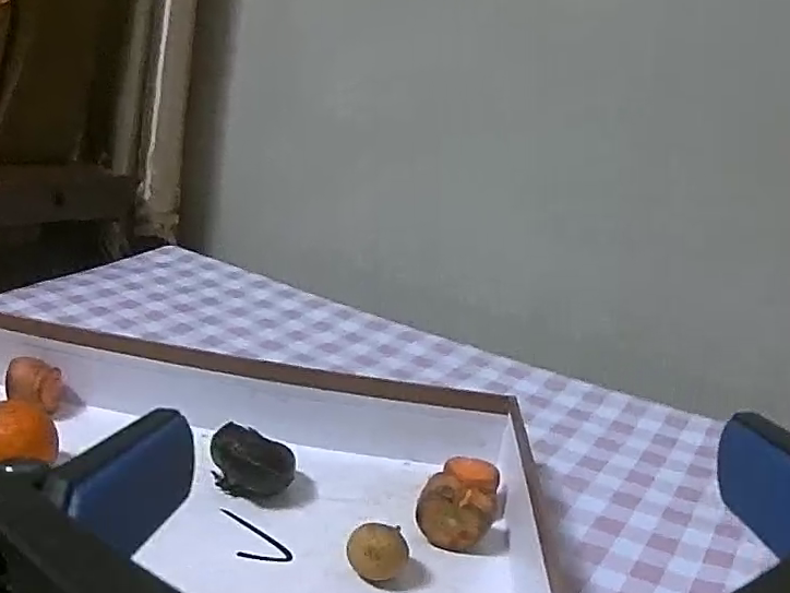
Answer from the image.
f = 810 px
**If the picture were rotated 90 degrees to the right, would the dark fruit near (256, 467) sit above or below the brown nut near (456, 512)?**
Above

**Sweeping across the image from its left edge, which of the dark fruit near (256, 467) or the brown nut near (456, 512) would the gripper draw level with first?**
The dark fruit

